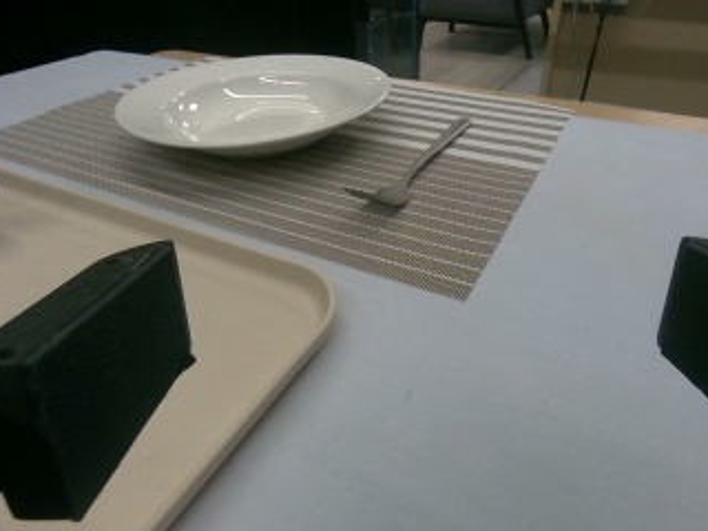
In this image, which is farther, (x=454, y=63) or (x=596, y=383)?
(x=454, y=63)

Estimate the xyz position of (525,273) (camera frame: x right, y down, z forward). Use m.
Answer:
(0.089, 0.004, 0.243)

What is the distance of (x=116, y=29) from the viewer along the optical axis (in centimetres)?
108.3

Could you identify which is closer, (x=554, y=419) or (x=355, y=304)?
(x=554, y=419)

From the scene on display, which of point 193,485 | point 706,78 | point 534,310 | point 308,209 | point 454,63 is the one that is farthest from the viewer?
point 454,63

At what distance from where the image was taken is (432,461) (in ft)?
0.543

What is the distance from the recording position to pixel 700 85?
123.3cm

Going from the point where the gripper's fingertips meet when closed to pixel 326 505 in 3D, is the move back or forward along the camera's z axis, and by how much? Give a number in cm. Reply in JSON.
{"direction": "forward", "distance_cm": 4.5}

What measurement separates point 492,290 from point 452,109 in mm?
258

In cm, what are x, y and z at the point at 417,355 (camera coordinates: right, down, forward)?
(2.7, 3.8, 20.5)

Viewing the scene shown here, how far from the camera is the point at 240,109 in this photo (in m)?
0.436

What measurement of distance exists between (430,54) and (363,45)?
1807 mm

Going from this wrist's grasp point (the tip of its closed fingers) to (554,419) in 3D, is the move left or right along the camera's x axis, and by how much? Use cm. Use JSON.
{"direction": "right", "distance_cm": 5.8}

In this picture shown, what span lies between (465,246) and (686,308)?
18.4 cm

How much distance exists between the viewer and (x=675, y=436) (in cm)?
16.3

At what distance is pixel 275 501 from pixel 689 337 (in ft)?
0.437

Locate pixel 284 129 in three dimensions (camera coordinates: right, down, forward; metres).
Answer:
(-0.056, -0.112, 0.399)

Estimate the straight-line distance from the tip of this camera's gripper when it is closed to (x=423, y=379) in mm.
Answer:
93

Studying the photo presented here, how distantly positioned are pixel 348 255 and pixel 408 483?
0.133m

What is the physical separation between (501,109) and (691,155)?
0.530 ft

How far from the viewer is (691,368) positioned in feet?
0.263

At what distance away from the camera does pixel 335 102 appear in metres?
0.417

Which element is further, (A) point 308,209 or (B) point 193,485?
(A) point 308,209

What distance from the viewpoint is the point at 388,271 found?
0.252 metres

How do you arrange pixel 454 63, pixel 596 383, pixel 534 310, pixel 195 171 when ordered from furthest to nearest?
pixel 454 63 > pixel 195 171 > pixel 534 310 > pixel 596 383

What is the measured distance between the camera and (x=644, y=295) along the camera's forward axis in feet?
0.728

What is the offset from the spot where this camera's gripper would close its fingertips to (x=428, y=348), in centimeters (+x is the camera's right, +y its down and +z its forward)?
(1.5, 3.0, 9.6)
